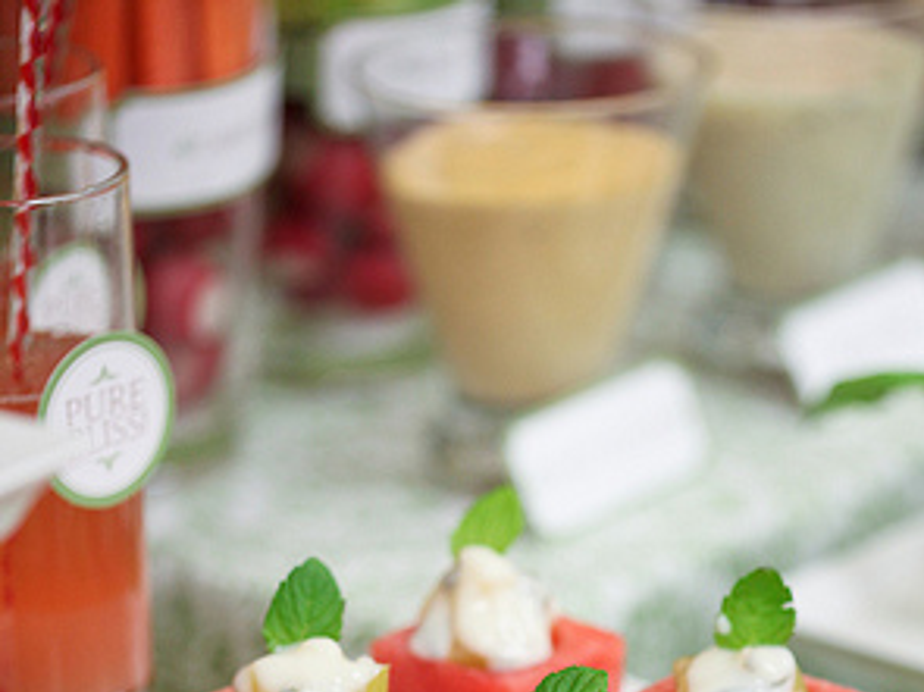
Point x=380, y=289 is how far from the white place card at x=606, y=449 in cm?
Answer: 12.5 centimeters
For this image, is the round paper tag at x=111, y=414 less than 150 centimeters away from the camera? Answer yes or no.
Answer: Yes
Measure the green leafy garnish at x=878, y=386 to the round paper tag at x=111, y=414, straight line. (Unit: cm)
Answer: 28.0 centimeters
what depth is point x=499, y=383 at
(Unit: cm)
Answer: 103.9 centimeters
Need depth of the green leafy garnish at x=878, y=386 from the camera. (Unit: cm)
Answer: 101.1 centimeters
Is point x=305, y=627 or is point x=380, y=289 the farther one from the camera?
Answer: Point x=380, y=289
I'd like the distance from the camera to point x=383, y=10. (Unit: cm)
Answer: 107.2 centimeters
